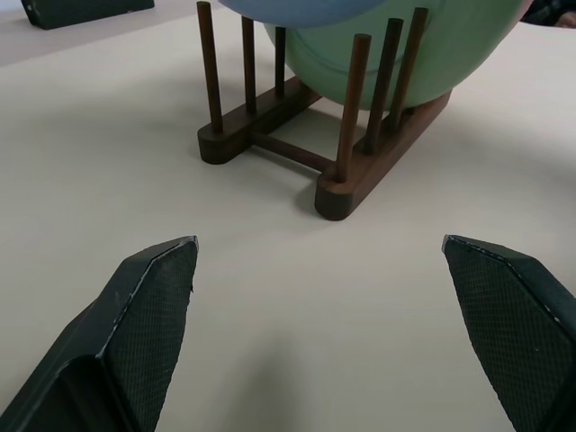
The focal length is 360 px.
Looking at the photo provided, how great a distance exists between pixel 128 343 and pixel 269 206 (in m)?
0.156

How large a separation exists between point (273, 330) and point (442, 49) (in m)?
0.188

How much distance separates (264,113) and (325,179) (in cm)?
9.3

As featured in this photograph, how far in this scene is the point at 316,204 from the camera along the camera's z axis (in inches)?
8.23

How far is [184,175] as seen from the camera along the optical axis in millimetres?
233

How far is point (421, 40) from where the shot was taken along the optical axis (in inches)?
8.34

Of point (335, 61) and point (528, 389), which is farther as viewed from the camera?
point (335, 61)

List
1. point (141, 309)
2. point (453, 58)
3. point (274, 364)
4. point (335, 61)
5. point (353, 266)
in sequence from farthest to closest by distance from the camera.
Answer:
point (335, 61)
point (453, 58)
point (353, 266)
point (274, 364)
point (141, 309)

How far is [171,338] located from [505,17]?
23.2 centimetres

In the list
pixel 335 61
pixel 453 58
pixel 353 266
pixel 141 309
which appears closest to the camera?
pixel 141 309

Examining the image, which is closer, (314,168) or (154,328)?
(154,328)

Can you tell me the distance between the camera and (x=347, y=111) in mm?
174

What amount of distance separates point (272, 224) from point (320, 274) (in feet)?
0.142

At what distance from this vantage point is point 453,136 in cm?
28.8

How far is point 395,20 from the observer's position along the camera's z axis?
17.5 cm

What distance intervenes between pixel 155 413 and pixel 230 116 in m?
0.218

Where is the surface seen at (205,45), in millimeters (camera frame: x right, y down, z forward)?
(-47, -99, 204)

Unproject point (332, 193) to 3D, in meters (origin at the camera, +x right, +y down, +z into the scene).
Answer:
(0.025, -0.013, 0.195)

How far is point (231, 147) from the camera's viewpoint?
0.802 ft

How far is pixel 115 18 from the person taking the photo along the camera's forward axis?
50.2cm

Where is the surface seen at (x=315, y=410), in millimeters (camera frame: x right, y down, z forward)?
(10, 70, 127)

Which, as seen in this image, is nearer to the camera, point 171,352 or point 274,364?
point 171,352

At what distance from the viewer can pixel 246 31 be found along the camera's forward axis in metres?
0.230
